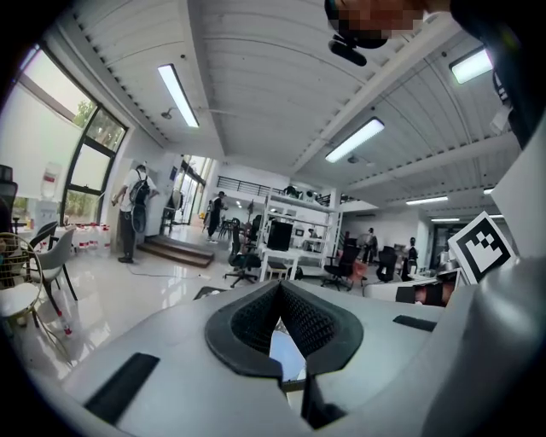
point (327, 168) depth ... 9.9 feet.
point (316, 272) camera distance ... 10.0 feet.
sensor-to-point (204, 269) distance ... 7.4 feet.
